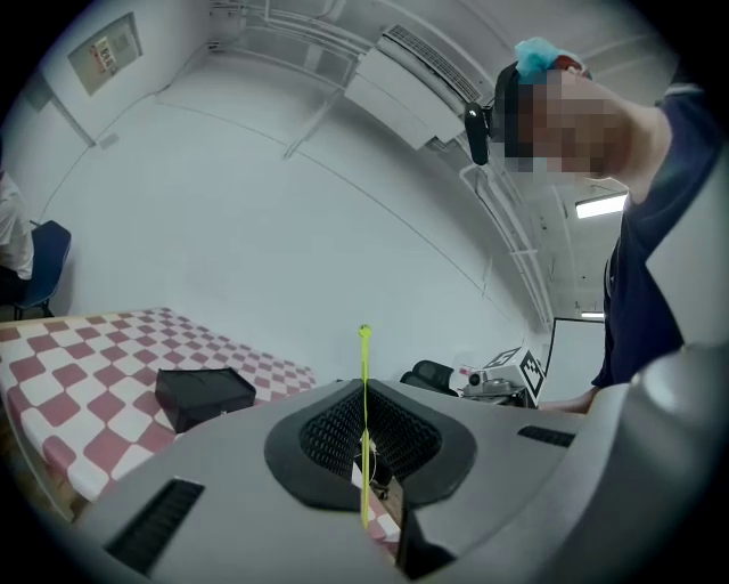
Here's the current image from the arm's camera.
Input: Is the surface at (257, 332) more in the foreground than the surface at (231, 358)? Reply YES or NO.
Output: NO
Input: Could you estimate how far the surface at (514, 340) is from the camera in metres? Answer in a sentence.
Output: I'd estimate 2.62 meters.
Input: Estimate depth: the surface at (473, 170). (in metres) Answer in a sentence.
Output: It's about 1.40 meters away.
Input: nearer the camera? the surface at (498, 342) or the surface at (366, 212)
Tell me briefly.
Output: The surface at (366, 212), by the look of it.
